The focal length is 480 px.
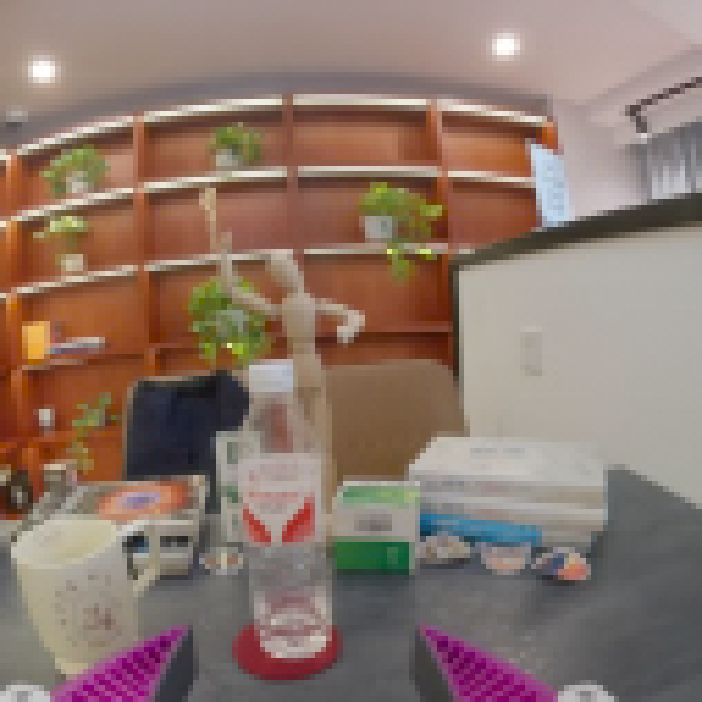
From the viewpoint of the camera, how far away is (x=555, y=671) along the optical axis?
273 mm

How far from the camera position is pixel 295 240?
2.429 metres

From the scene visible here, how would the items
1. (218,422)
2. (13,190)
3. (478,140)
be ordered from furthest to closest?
(478,140), (13,190), (218,422)

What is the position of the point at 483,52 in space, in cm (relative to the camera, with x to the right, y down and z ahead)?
(75.1, -164.6, 214.9)

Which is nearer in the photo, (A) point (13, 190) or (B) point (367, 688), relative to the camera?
(B) point (367, 688)

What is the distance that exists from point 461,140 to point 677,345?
7.870ft

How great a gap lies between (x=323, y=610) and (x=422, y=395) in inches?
35.78

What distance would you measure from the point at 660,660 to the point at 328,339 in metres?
2.360

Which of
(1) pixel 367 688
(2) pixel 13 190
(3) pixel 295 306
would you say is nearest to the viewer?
(1) pixel 367 688

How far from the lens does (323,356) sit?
2.563 metres

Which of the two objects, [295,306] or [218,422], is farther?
[218,422]

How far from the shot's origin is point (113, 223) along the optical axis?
7.808ft

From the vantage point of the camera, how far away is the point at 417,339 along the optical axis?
265.0cm

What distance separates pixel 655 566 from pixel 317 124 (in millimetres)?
2635

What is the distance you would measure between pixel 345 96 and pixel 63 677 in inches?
106.55

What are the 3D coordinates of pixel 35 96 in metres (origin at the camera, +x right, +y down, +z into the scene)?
(-1.589, -1.489, 1.904)

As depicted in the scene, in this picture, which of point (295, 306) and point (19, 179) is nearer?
point (295, 306)

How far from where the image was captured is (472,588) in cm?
40.7

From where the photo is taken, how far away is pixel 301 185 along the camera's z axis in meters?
2.506

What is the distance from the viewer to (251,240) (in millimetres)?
2482

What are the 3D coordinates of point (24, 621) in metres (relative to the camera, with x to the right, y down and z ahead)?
(-0.309, 0.247, 0.328)

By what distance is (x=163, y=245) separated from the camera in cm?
242.9

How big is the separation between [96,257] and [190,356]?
2.589 feet
